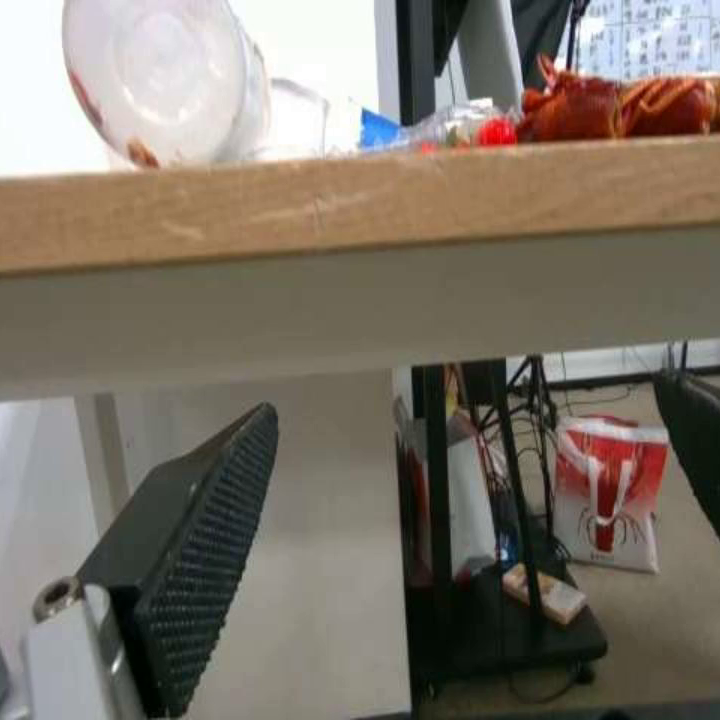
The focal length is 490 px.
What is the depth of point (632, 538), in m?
1.35
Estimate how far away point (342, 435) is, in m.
0.84
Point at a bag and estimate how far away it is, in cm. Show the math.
Location: (610, 461)
Opposite edges: (556, 488), (657, 496)
Size in the image = sqrt((657 - 556)^2 + (496 - 488)^2) = 101 px
Physical size: about 26.7 cm
Distance from the camera = focal length * physical size / size in the image = 490 * 26.7 / 101 = 129.5 cm
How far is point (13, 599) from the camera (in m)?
0.83
